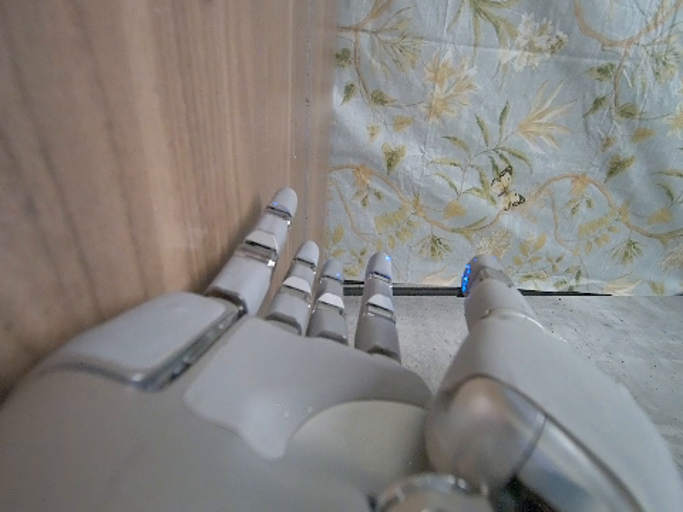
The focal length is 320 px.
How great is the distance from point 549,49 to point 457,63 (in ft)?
0.46

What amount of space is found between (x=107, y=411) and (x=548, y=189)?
2.280 feet

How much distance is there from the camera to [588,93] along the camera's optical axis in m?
0.51

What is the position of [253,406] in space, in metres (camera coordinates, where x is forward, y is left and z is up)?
(0.058, 0.016, -0.025)

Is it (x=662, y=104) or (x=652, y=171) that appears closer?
(x=662, y=104)

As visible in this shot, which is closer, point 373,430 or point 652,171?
point 373,430

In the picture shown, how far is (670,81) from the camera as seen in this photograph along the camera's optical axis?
482 millimetres

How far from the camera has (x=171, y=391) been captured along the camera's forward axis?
0.06 metres

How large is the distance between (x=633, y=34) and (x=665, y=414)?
64.1 centimetres

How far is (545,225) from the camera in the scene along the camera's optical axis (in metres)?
0.61

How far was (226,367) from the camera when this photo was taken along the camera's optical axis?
6.2 cm

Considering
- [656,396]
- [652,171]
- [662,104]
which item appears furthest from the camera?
[656,396]

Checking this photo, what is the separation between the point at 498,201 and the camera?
23.66 inches

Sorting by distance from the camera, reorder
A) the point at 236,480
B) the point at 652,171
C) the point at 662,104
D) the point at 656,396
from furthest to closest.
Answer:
the point at 656,396, the point at 652,171, the point at 662,104, the point at 236,480

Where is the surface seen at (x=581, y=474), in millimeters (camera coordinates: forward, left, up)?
(45, -36, -30)

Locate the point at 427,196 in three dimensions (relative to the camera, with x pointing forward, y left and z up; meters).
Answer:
(0.615, -0.169, 0.106)

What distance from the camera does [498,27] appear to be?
0.49 meters

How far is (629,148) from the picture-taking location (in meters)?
0.53

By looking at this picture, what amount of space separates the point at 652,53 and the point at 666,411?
612 mm

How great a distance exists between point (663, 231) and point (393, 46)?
0.60 metres

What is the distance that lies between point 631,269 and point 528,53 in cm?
45.5

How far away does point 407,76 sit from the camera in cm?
53.7

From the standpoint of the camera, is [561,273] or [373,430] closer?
[373,430]
